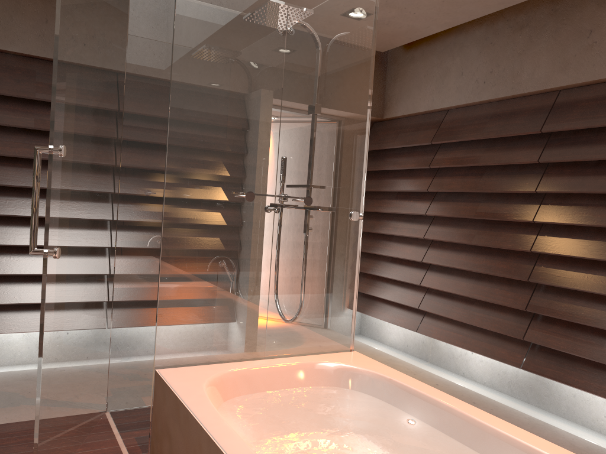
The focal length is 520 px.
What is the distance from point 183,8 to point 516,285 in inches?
107

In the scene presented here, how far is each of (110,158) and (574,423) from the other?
3073mm

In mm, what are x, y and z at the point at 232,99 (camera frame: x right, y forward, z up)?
(-272, 2021, 493)

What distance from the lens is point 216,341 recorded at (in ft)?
6.74

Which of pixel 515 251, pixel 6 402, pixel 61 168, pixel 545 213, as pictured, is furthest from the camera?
pixel 515 251

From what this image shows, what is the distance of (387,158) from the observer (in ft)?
15.5

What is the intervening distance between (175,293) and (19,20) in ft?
8.18

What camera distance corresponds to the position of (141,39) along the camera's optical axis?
2.69 metres

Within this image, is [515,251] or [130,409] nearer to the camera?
[130,409]

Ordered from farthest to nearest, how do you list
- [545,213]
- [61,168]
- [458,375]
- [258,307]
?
[458,375] > [545,213] > [258,307] > [61,168]

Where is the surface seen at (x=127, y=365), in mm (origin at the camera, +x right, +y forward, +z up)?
(-923, 2762, -730)

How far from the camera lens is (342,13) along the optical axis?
7.35 ft

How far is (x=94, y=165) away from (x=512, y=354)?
280cm

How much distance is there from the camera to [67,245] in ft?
6.60

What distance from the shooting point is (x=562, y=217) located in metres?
3.17

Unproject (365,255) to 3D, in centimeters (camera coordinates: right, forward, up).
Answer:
(59, 498, -27)

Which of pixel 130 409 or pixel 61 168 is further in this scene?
pixel 130 409

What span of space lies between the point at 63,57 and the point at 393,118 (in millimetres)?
3392

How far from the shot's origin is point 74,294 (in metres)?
2.12

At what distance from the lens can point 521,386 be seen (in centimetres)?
355

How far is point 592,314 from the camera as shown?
3.00 meters

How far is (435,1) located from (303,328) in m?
2.33
